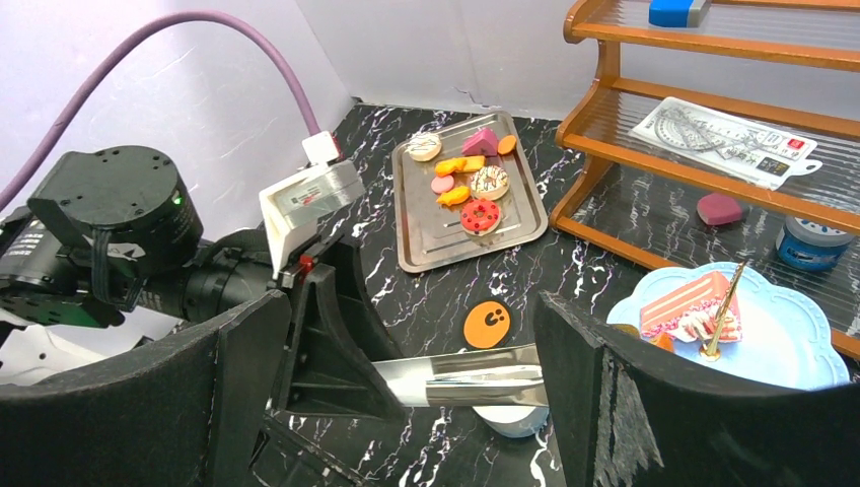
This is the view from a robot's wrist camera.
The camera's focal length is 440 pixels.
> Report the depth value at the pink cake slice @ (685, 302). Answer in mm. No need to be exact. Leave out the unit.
342
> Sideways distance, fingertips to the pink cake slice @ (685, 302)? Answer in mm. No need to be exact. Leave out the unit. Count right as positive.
208
